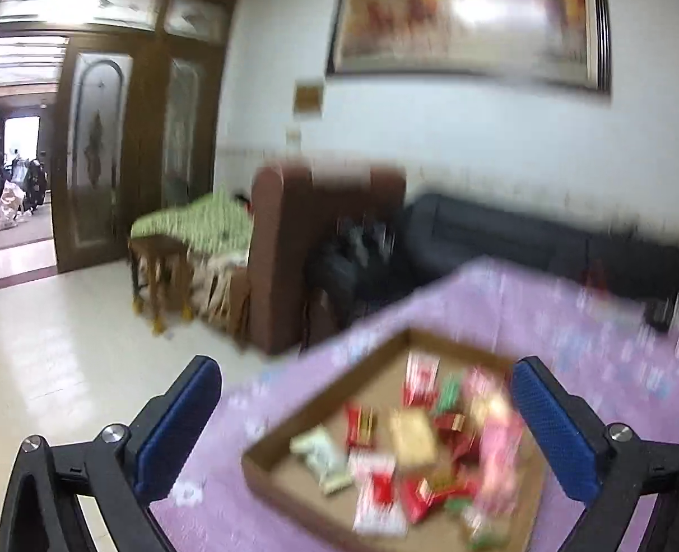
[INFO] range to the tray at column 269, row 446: 0.8 feet
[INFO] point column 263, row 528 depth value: 0.6 feet
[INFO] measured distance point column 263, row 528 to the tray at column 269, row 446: 0.2 feet
